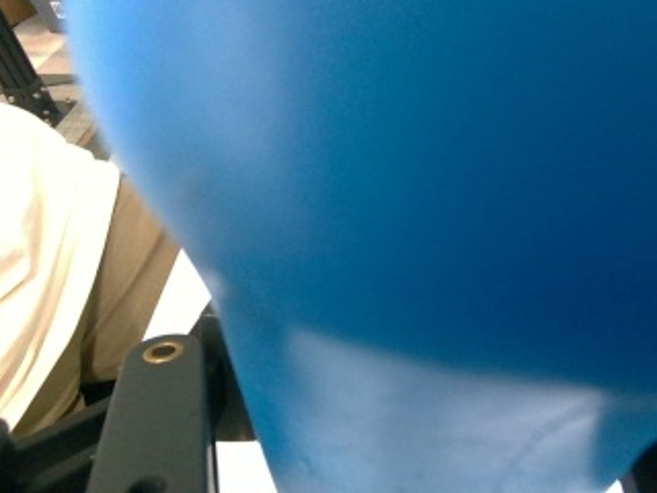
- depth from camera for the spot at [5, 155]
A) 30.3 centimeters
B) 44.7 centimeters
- A
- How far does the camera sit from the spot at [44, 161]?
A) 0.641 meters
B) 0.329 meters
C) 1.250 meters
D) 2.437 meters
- B
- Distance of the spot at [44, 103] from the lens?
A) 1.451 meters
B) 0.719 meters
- A
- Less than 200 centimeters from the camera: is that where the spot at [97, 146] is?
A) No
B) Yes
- B
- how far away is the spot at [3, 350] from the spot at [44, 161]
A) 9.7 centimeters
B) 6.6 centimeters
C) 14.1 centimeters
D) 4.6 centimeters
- C
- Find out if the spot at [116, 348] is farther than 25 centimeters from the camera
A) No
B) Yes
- B
